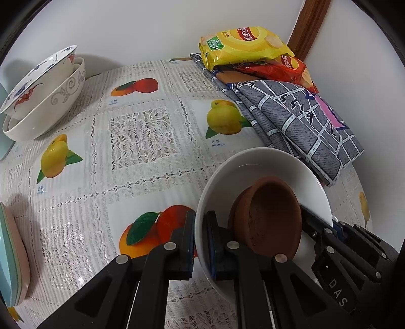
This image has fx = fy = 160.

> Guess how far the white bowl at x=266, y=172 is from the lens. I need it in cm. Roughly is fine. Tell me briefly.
Depth: 13 cm.
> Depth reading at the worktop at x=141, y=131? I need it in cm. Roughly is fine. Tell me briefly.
It's about 18 cm away.
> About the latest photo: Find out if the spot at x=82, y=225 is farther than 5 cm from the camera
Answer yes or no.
Yes.
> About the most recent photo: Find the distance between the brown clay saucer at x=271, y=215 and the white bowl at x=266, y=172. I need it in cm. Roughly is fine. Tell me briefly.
Roughly 4 cm.
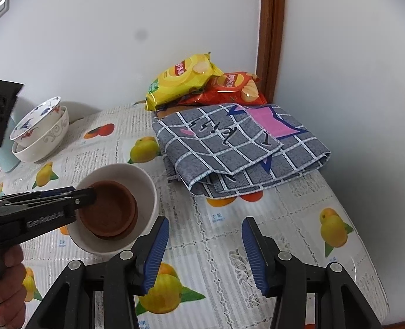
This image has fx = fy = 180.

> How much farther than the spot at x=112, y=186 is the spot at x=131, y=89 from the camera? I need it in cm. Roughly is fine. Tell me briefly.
26 cm more distance.
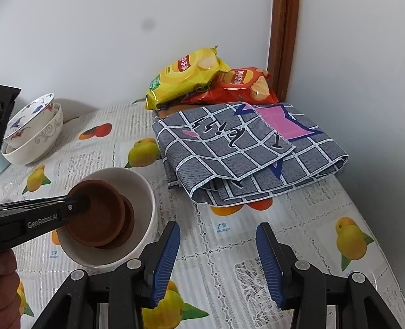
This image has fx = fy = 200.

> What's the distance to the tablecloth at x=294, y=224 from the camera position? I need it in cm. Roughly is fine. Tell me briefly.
22 cm, roughly.
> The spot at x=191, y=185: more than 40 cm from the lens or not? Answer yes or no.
No.
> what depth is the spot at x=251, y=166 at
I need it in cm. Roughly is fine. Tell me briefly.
Depth: 25 cm.
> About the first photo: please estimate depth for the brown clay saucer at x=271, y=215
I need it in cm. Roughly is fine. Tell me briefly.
12 cm or so.
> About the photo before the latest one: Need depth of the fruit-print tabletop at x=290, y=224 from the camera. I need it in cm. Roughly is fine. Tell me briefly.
Roughly 21 cm from the viewpoint.
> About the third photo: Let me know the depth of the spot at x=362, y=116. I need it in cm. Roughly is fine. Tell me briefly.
Maybe 29 cm.
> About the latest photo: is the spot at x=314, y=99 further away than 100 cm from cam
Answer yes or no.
No.
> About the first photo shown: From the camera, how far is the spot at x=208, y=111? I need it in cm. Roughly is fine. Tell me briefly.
That's 20 cm.
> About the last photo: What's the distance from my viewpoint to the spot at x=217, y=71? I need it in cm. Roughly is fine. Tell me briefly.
Depth: 34 cm.
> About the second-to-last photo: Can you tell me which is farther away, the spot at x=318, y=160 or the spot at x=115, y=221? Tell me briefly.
The spot at x=318, y=160 is farther.
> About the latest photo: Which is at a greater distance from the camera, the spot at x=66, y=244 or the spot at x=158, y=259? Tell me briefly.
The spot at x=66, y=244 is further away.
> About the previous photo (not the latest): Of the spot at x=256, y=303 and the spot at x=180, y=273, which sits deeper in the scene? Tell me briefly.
Looks like the spot at x=180, y=273.
